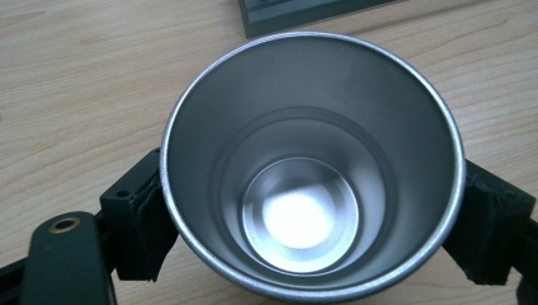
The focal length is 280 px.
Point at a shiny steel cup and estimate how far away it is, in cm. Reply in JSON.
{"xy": [312, 160], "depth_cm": 13.0}
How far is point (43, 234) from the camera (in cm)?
6.3
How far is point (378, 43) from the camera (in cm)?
19.4
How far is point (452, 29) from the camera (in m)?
0.194
